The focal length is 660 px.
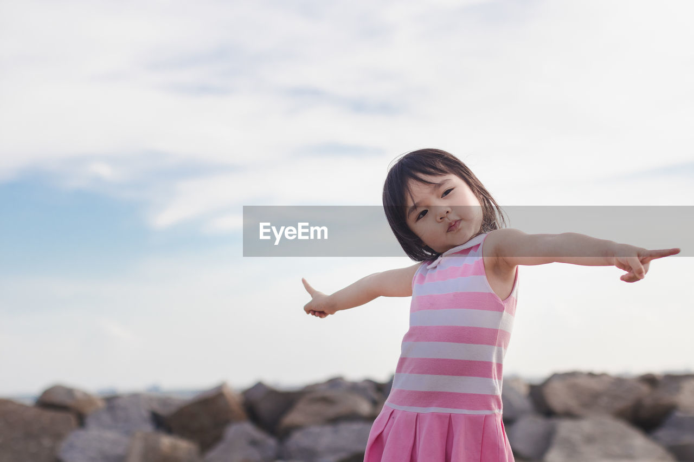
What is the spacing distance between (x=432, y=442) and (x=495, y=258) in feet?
1.50

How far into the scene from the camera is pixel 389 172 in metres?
1.79

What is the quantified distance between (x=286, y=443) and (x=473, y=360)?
11.2 ft

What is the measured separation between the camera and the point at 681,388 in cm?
477

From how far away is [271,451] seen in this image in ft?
15.5

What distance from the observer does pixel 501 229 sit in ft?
5.29

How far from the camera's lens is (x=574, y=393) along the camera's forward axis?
4.77 m

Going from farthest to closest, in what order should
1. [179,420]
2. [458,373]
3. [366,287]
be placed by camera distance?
[179,420], [366,287], [458,373]

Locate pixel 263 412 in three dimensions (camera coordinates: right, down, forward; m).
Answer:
(-0.66, 1.43, 5.16)

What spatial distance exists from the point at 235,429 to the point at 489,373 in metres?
3.61

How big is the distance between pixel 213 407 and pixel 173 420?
1.15 ft

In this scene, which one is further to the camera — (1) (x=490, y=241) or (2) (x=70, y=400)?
(2) (x=70, y=400)

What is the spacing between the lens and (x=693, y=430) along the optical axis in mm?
4367

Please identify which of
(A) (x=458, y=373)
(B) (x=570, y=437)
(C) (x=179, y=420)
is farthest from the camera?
(C) (x=179, y=420)

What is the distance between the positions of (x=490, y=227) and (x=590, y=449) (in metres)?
2.95

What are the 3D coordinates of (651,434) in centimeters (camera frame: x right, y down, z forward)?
(212, 141, 456)

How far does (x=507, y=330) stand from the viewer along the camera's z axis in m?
1.61

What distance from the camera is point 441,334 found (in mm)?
1584

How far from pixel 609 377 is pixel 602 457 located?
99 centimetres

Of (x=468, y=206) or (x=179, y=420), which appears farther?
(x=179, y=420)

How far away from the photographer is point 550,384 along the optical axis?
191 inches

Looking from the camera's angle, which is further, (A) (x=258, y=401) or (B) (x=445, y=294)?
(A) (x=258, y=401)

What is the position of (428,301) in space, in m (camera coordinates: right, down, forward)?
(0.20, 0.18, 1.65)
